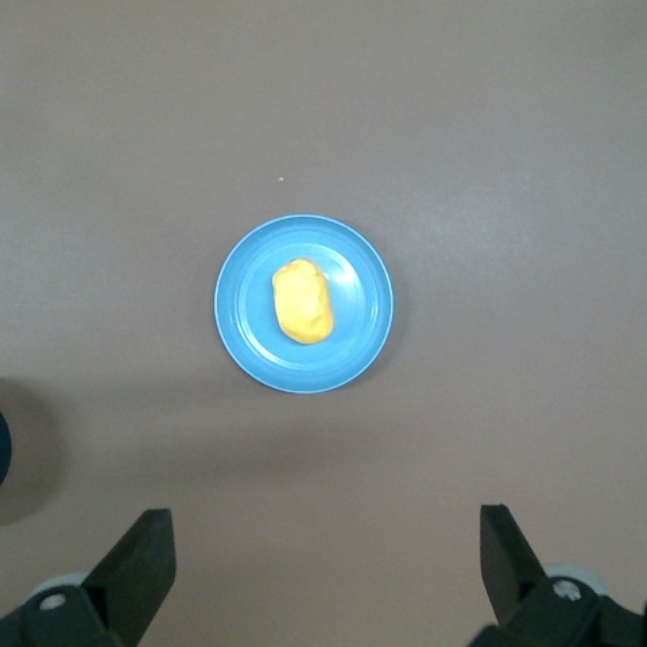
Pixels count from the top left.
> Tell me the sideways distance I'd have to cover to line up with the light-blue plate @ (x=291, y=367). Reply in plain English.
Maybe 6cm to the left.
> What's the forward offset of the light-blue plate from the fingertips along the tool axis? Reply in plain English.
Around 43cm to go.
